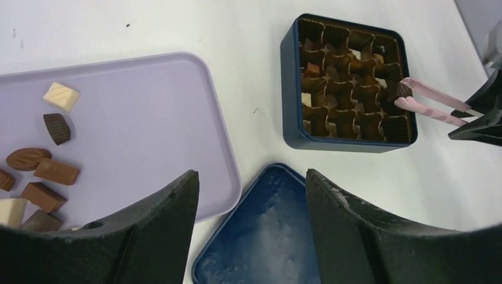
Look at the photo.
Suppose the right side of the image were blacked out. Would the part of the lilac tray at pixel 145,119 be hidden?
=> No.
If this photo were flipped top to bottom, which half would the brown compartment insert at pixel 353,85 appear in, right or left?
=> Right.
